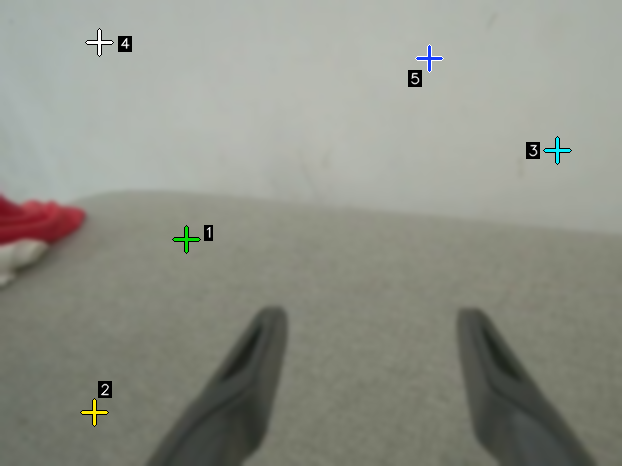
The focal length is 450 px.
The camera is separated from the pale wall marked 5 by 42 cm.
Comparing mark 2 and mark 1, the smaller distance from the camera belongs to mark 2.
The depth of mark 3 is 38 cm.
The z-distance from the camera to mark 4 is 69 cm.
